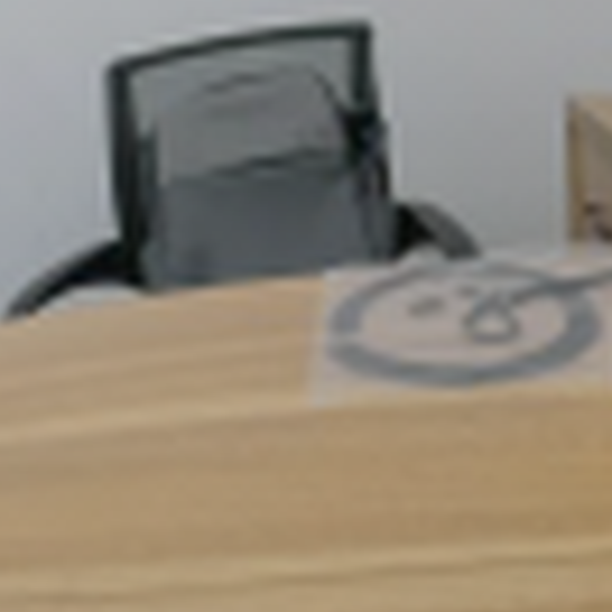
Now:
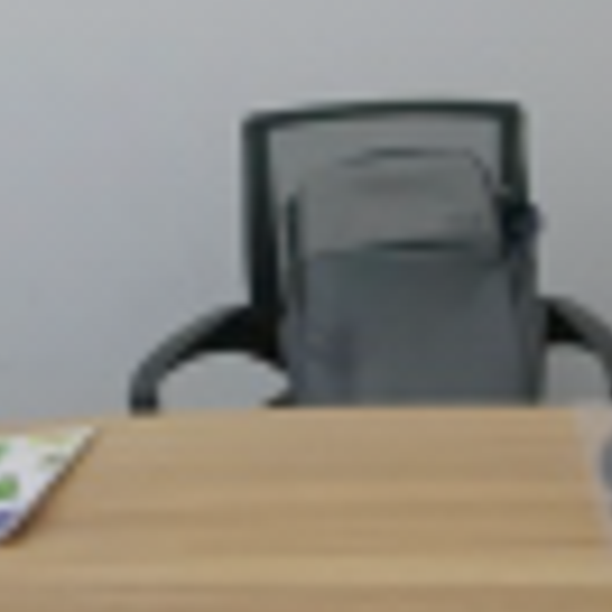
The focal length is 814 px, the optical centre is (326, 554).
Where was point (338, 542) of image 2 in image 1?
[77, 403]
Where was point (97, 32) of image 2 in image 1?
out of view
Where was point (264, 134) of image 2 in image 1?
[125, 78]
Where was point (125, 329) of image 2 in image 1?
[4, 274]
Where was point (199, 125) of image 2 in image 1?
[66, 81]
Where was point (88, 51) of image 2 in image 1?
out of view
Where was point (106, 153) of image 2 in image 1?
out of view
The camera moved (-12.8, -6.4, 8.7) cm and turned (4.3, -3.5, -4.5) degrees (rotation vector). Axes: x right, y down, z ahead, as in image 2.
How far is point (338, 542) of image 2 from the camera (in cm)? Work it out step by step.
Same point in image 1: (77, 403)
Lens distortion: too large to triangulate
Depth by eye ≈ 42.7 cm
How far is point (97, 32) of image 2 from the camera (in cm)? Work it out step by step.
Same point in image 1: out of view, so can't triangulate
Depth by eye ≈ 136.6 cm
